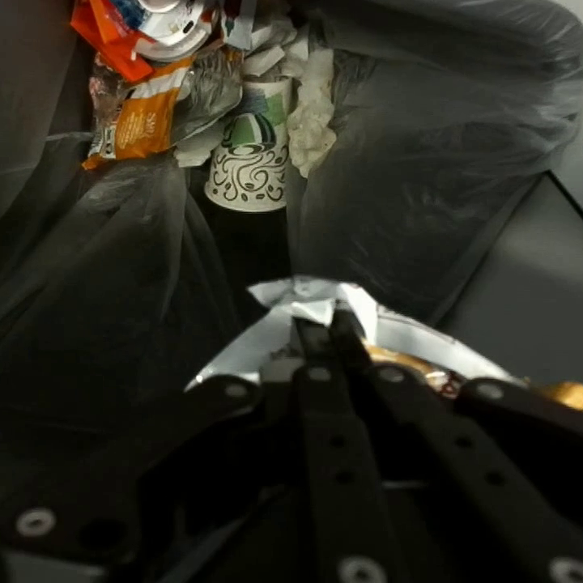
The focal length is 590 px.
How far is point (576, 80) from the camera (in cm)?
30.8
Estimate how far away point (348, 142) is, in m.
0.440
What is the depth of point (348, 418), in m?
0.105
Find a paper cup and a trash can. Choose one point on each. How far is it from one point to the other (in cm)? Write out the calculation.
Paper cup: at (251, 155), depth ≈ 51.7 cm
Trash can: at (46, 286), depth ≈ 48.5 cm
Offset across the image ≈ 20.5 cm
Depth offset = 51.7 − 48.5 = 3.2 cm
Straight-line distance = √(offset across the image² + depth offset²) = √(20.5² + 3.2²) = 20.7 cm
